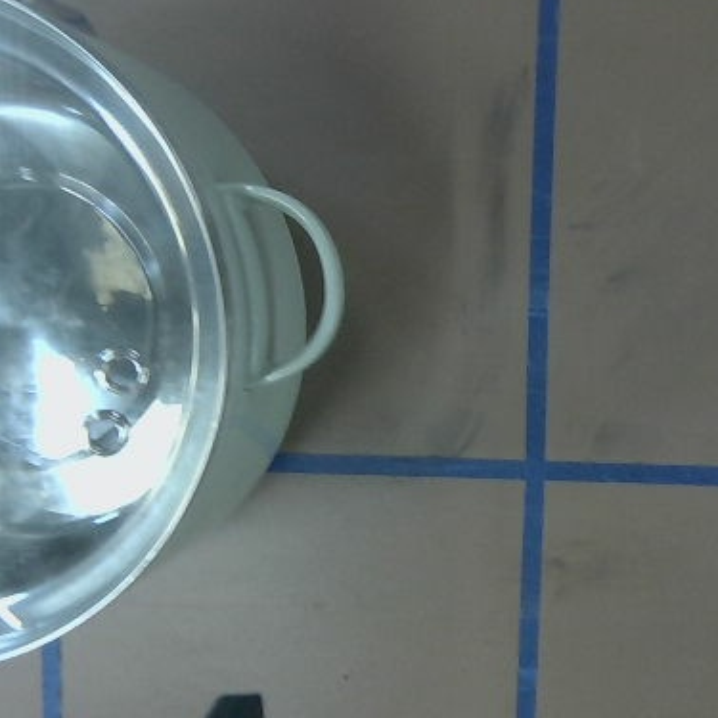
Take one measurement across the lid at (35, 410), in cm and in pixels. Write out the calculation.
Physical size ~ 21.8 cm
Edges: (35, 14), (35, 644)
Size in the image = 644 - 14 = 630 px
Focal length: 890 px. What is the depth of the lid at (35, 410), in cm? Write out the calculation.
Distance = focal length * physical size / size in the image = 890 * 21.8 / 630 = 30.8 cm
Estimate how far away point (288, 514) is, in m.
0.443
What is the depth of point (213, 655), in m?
0.452
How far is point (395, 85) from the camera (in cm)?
42.1
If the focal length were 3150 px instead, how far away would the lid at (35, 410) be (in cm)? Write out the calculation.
Distance = focal length * physical size / size in the image = 3150 * 21.8 / 630 = 109.0 cm
